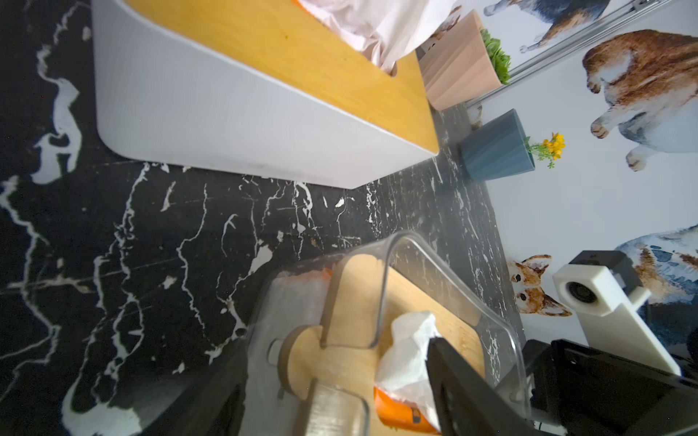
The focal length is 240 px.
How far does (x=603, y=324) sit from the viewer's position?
21.3 cm

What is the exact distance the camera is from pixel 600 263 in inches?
8.36

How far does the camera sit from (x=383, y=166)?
0.678ft

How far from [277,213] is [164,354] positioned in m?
0.102

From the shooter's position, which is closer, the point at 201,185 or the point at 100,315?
the point at 100,315

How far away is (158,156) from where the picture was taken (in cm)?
13.4

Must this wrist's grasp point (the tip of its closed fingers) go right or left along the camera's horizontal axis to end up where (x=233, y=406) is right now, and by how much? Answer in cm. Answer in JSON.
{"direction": "left", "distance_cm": 3.7}

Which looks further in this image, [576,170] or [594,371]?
[576,170]

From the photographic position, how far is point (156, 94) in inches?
3.56

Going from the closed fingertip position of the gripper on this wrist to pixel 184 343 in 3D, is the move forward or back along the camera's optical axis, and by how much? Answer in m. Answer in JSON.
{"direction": "forward", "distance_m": 0.035}

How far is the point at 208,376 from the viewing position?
0.073 metres

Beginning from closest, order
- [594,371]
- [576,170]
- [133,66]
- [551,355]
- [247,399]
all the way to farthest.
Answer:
[133,66] < [247,399] < [594,371] < [551,355] < [576,170]

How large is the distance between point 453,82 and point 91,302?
1.812 feet

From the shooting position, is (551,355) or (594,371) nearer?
(594,371)

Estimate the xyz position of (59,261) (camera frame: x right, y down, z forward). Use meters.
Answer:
(-0.123, 0.020, 0.106)

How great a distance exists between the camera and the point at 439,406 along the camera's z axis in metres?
0.086

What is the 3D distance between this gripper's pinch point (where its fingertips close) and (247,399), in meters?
0.078

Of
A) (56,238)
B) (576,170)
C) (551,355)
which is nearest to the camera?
(56,238)

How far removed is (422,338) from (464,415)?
4.0 centimetres

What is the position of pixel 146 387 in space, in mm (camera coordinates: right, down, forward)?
(-93, 78, 116)

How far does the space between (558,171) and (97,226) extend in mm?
867

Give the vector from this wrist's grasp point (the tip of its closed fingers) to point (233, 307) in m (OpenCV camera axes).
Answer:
(-0.067, 0.004, 0.056)

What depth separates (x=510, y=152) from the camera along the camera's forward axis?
0.508 metres

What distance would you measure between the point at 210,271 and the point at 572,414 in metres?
0.346

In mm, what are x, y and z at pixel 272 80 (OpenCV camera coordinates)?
(-26, -47, 93)

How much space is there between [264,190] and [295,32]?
0.347 feet

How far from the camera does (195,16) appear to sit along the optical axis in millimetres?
75
